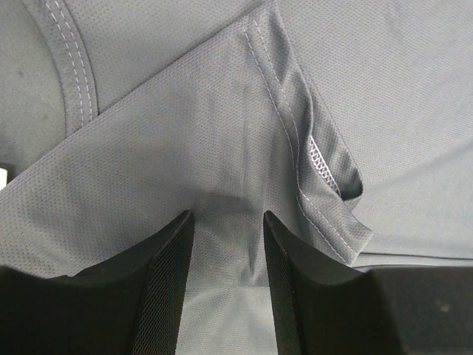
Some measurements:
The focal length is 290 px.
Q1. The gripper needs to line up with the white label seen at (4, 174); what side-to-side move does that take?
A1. 0.090 metres to the left

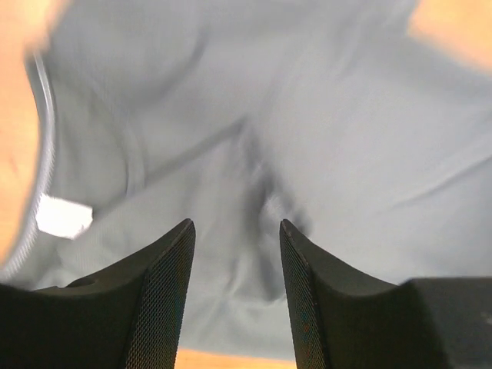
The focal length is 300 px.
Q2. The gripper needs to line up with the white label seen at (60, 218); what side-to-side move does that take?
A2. 0.127 metres to the left

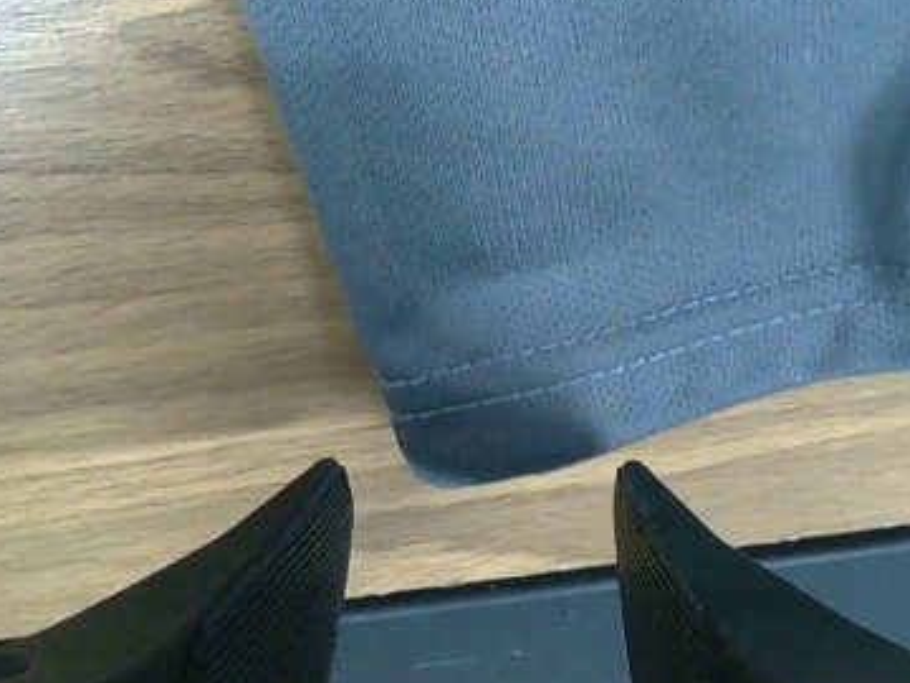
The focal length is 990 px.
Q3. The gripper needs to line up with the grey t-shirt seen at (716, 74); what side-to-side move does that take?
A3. 0.033 metres to the right

